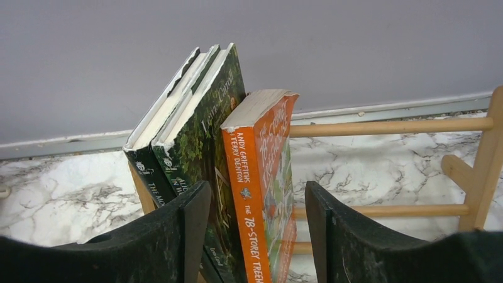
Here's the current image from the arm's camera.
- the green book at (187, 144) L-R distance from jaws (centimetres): left 4
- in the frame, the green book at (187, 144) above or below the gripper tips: above
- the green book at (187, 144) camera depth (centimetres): 16
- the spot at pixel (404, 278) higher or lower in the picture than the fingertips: lower
